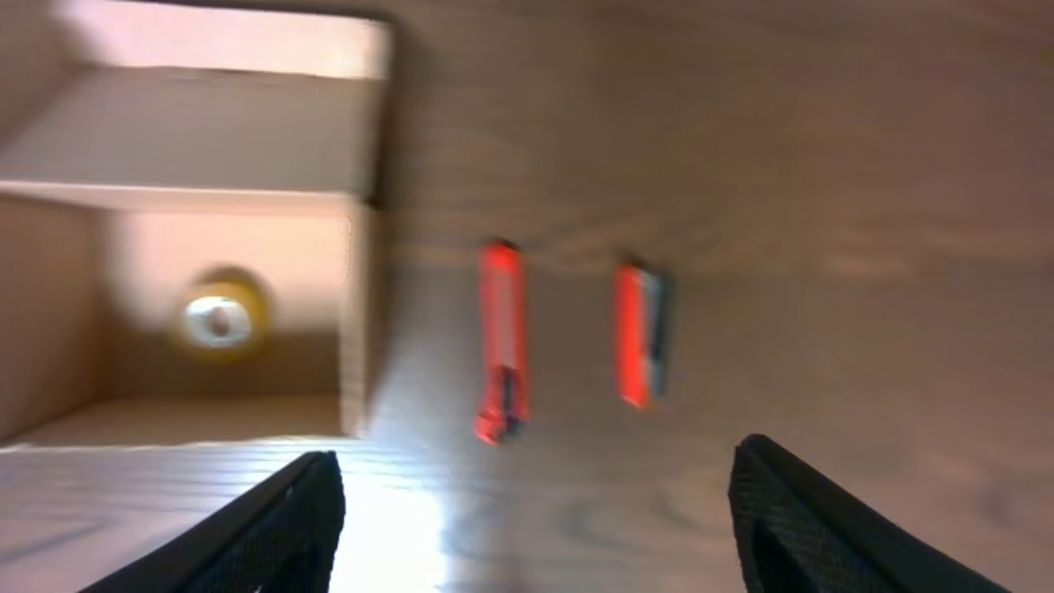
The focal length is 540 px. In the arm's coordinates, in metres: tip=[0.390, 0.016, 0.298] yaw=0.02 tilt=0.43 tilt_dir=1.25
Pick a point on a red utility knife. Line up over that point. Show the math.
Red utility knife: pixel (503, 414)
Going straight down, the gripper lands at: (462, 328)
Error right in the image ~ 0.031 m
Error up in the image ~ -0.066 m
Image right, in the arm's axes = (cos(yaw), sin(yaw)) = (cos(0.02), sin(0.02)) = (1.000, 0.020)
Image up, in the arm's axes = (-sin(yaw), cos(yaw)) = (-0.020, 1.000)
Move = error right * image right + error up * image up = 0.031 * (1.000, 0.020) + (-0.066) * (-0.020, 1.000) = (0.032, -0.065) m
Goal = tip + move = (0.390, 0.016) + (0.032, -0.065) = (0.422, -0.049) m
Distance to move = sqrt(0.032**2 + (-0.065)**2) = 0.072 m
Lined up before moving (within 0.02 m)? 0.072 >= 0.02, so no
